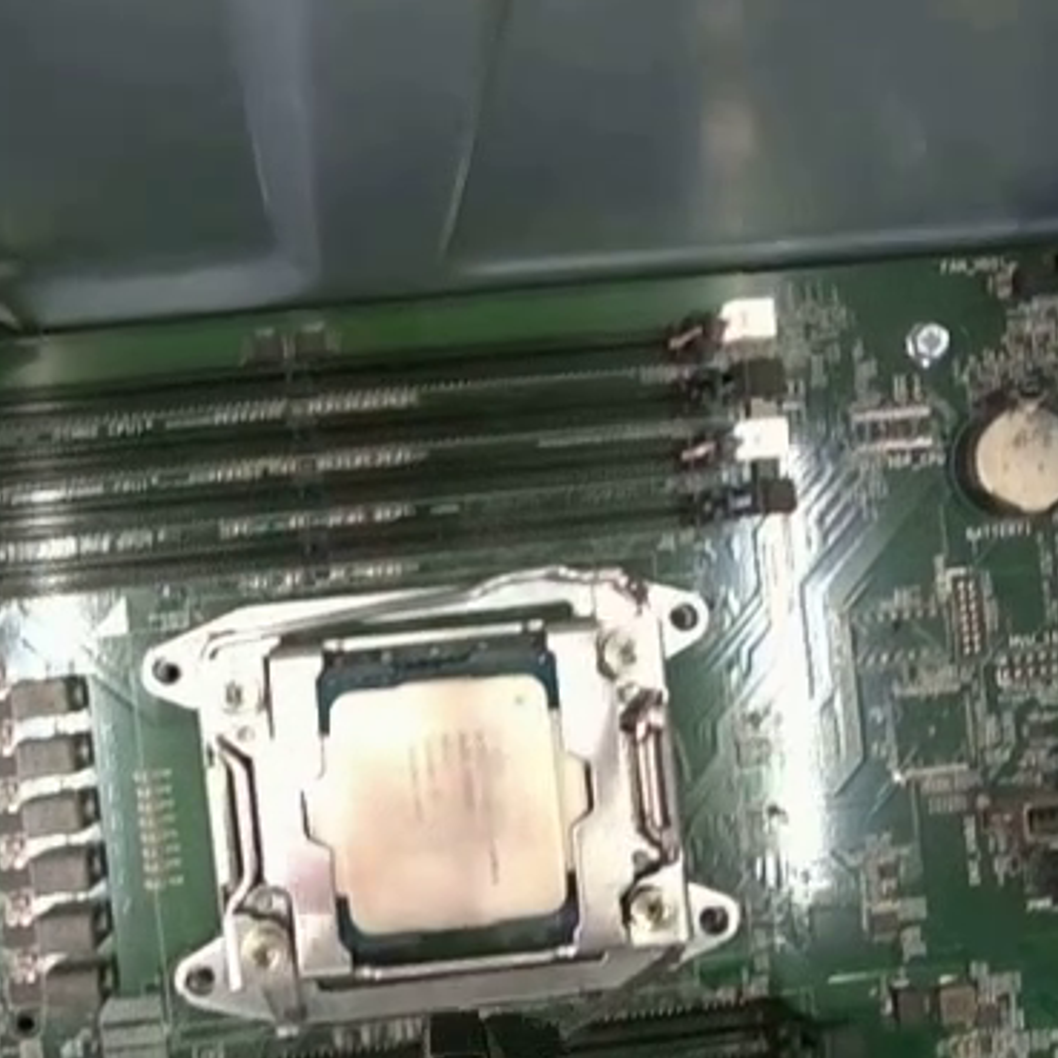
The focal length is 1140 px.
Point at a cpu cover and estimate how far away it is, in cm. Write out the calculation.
Position in the image: (256, 827)
Opposite edges: (212, 823), (673, 770)
Size in pixels = sqrt((673 - 212)**2 + (823 - 770)**2) = 464 px
Actual size ~ 8.2 cm
Distance from the camera = focal length * actual size / size in pixels = 1140 * 8.2 / 464 = 20.1 cm
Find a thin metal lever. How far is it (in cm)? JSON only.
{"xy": [397, 615], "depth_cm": 20.4}
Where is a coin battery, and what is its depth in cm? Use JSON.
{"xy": [1016, 451], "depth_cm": 20.7}
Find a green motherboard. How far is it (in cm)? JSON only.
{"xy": [939, 675], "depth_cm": 21.2}
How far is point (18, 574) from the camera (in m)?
0.202
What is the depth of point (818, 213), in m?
0.190
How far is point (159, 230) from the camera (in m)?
0.174
